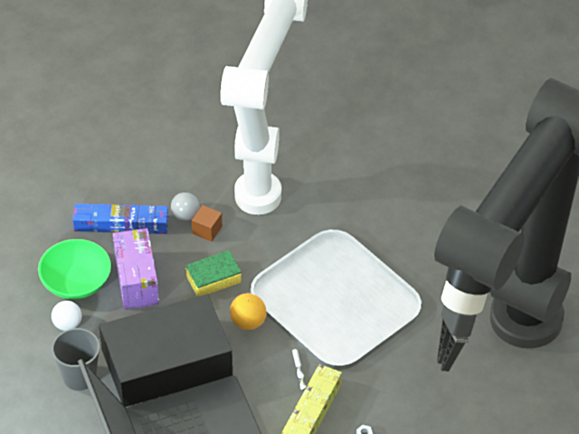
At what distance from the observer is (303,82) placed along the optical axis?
4703 mm

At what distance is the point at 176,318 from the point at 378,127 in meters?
0.688

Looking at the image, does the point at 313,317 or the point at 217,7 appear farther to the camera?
the point at 217,7

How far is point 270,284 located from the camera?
4.356 m

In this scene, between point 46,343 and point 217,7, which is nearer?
point 46,343

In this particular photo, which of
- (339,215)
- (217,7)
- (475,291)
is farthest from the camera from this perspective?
(217,7)

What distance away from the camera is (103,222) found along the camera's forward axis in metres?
4.421

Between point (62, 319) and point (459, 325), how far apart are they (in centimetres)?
83.2

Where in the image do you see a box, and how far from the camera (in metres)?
(166, 350), 4.157 metres

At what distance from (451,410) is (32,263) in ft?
2.893

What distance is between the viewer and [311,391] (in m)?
4.149

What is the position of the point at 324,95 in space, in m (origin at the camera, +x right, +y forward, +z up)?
(0.073, 4.680, 0.254)

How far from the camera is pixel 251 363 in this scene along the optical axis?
4.238 m

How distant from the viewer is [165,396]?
417.6 cm

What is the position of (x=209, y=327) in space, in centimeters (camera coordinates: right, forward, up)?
(-15.0, 419.0, -20.8)

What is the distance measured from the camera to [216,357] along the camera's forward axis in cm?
415.6

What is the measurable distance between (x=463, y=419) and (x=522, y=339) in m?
0.201

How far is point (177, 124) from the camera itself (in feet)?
15.186
